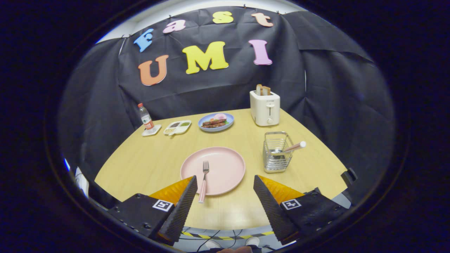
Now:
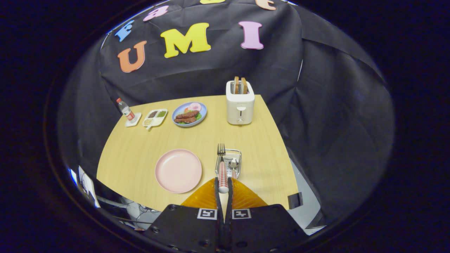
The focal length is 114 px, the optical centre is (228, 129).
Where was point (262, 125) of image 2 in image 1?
[289, 126]
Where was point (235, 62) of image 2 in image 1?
[250, 79]
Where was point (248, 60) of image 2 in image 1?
[261, 76]
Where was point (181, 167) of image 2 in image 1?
[216, 167]
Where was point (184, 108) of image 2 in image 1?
[209, 118]
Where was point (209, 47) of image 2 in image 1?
[226, 65]
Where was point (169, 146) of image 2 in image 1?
[198, 149]
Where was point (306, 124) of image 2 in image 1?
[322, 129]
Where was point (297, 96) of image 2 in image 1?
[308, 105]
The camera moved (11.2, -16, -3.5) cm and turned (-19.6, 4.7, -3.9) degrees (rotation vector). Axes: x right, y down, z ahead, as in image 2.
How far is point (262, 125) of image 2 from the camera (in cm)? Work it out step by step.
Same point in image 1: (289, 126)
Lens distortion: too large to triangulate
Estimated depth ~ 56.1 cm
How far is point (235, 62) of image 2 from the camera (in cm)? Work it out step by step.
Same point in image 1: (250, 79)
Lens distortion: too large to triangulate
Estimated depth ~ 65.9 cm
